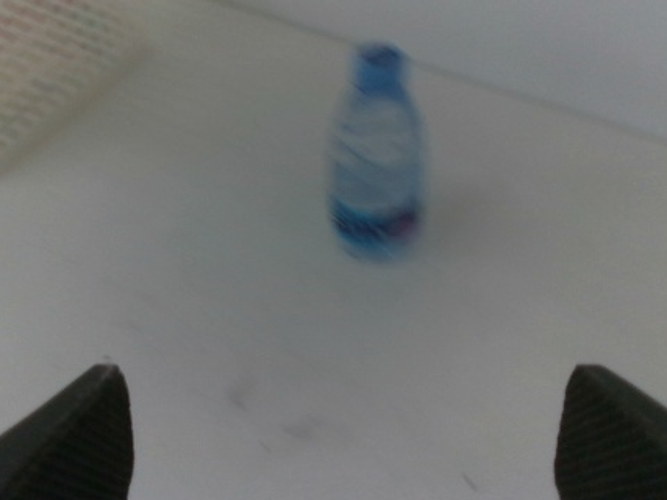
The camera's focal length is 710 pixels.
(1) Give the distance from the end effector fingertips to the bottle @ (377, 160). Use mm. Leave out the unit.
Solution: 340
